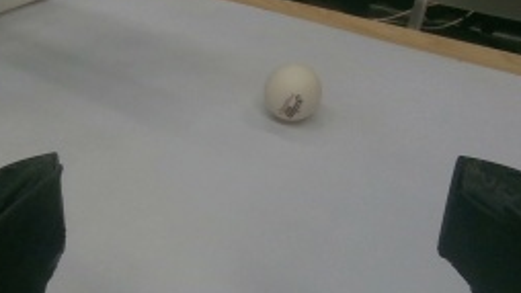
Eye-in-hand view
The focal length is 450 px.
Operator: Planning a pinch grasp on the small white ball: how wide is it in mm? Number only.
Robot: 37
